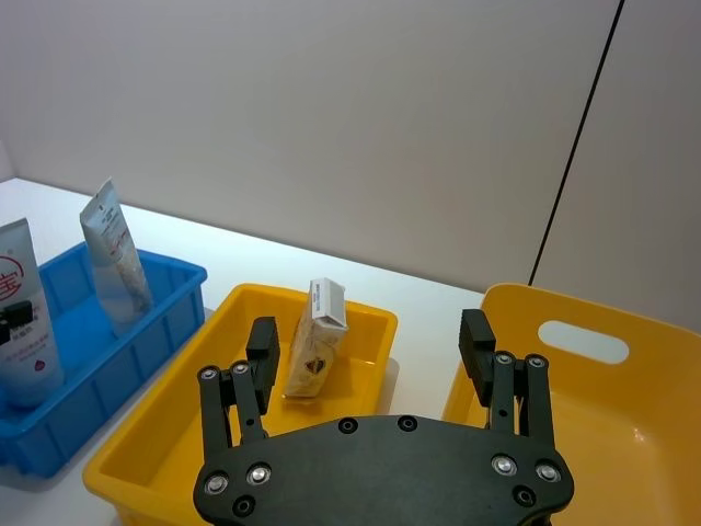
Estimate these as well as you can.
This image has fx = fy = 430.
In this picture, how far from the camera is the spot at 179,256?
approx. 0.619 metres
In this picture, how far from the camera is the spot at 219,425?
approx. 0.138 metres
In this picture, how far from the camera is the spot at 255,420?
approx. 0.139 metres
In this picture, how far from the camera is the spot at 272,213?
approx. 0.649 metres
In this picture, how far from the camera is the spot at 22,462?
approx. 0.334 metres
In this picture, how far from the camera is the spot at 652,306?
approx. 0.537 metres
